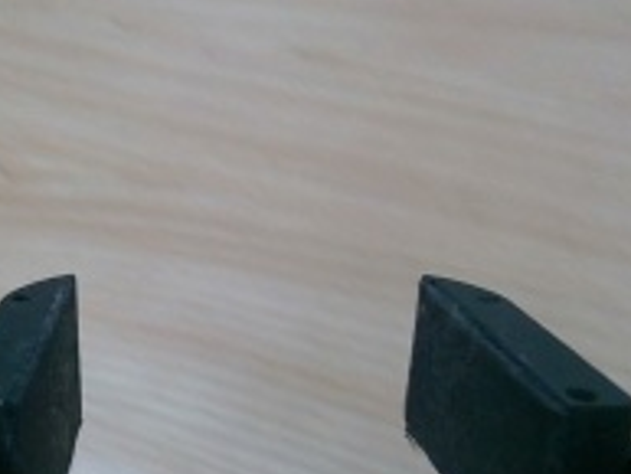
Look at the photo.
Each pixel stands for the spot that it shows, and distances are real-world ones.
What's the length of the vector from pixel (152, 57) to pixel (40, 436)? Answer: About 25.3 centimetres.
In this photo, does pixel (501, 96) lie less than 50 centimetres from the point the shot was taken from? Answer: Yes.
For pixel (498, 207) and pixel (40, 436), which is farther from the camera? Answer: Pixel (498, 207).
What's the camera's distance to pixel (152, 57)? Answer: About 30.4 centimetres.
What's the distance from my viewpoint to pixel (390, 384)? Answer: About 19.1 centimetres.
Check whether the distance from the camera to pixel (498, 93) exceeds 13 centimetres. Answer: Yes.
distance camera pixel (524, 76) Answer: About 28.5 centimetres.
